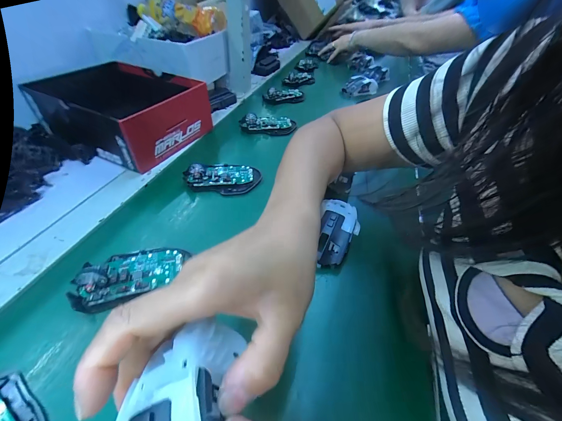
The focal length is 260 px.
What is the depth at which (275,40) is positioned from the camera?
103.1 cm

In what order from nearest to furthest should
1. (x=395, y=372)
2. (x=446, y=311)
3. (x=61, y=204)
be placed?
1. (x=446, y=311)
2. (x=395, y=372)
3. (x=61, y=204)

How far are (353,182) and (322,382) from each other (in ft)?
0.867

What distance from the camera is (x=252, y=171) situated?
0.415m

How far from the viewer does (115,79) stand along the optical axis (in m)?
0.520

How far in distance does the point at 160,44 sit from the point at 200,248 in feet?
1.337

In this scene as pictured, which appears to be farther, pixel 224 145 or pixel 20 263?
pixel 224 145

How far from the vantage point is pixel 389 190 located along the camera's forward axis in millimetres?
390

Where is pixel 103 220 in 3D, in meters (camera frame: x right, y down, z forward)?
(-0.232, 0.013, 0.335)

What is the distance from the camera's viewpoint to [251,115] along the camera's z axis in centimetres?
51.3

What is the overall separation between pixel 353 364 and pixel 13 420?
29.5cm

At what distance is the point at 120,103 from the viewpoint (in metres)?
0.537

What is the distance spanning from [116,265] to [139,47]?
0.470 meters

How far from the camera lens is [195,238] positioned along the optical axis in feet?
1.297

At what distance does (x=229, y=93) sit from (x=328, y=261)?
1.628 feet

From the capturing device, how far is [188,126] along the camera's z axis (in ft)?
1.546

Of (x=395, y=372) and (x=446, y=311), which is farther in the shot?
(x=395, y=372)

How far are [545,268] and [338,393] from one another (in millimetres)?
224

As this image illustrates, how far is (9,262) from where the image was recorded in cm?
28.4

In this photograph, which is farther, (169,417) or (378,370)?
(378,370)

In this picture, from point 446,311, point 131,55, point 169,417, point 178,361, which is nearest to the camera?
point 169,417

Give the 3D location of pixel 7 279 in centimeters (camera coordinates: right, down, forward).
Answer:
(-29.0, 7.3, 27.2)

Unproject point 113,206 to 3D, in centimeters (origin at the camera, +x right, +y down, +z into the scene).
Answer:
(-23.2, -0.5, 35.4)
